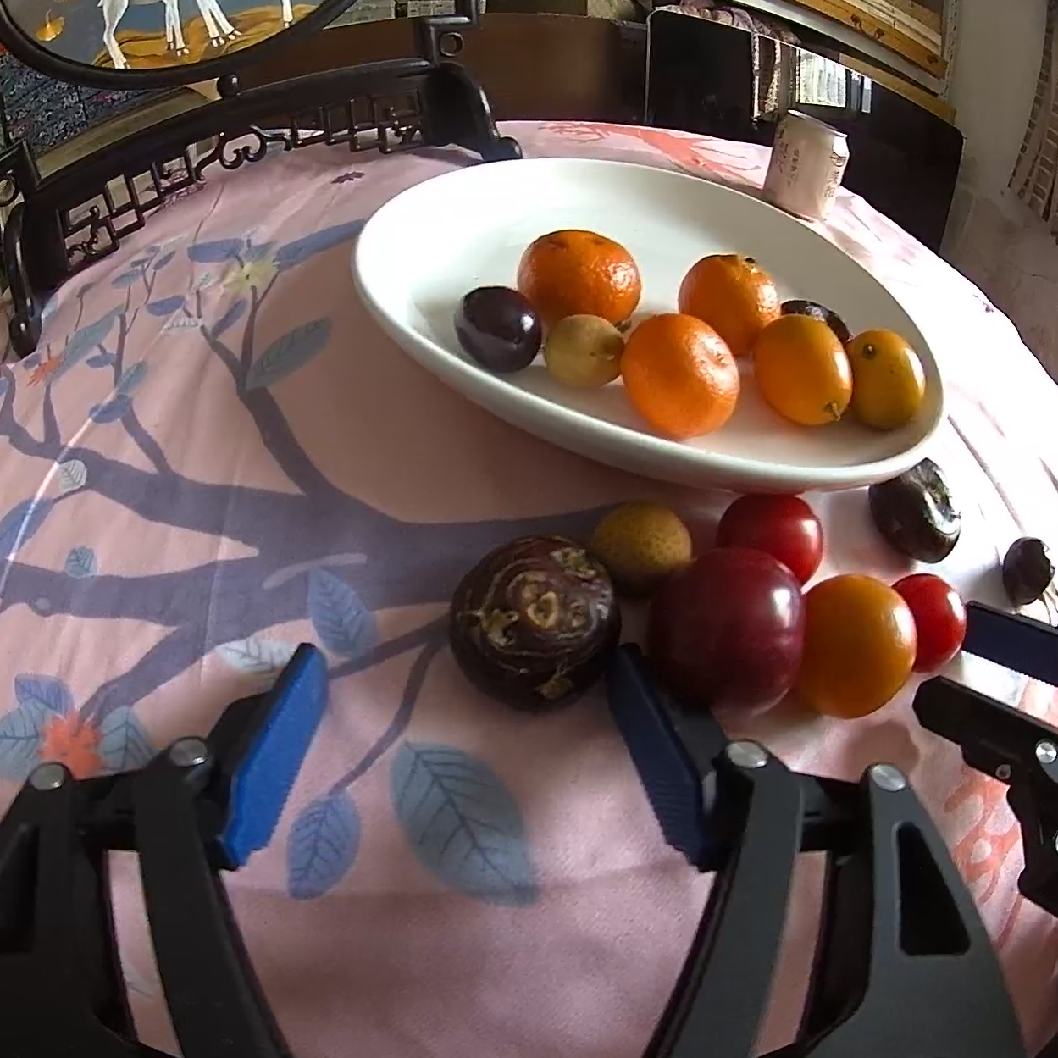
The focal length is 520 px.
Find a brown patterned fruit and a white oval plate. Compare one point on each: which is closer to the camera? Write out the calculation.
Brown patterned fruit: pixel (534, 626), depth ≈ 10.8 cm
White oval plate: pixel (458, 232), depth ≈ 22.6 cm
Depths: 10.8 < 22.6
Closer: brown patterned fruit
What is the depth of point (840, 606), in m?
0.100
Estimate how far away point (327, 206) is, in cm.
29.8
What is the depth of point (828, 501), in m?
0.148
